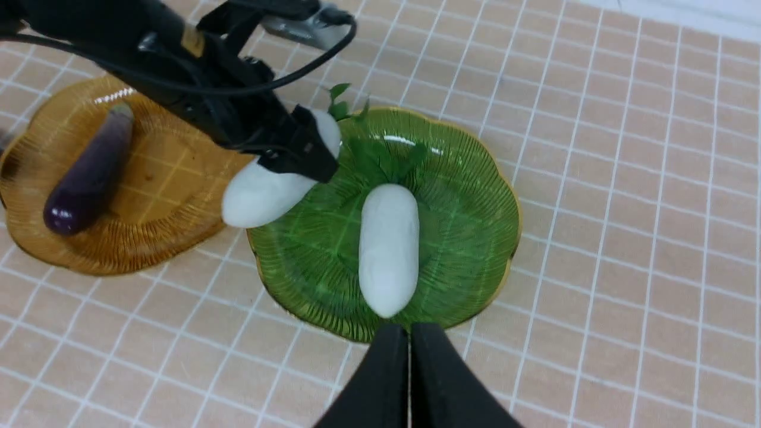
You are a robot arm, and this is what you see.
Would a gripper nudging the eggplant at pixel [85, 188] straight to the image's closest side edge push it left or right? left
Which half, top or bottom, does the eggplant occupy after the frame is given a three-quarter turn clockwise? bottom
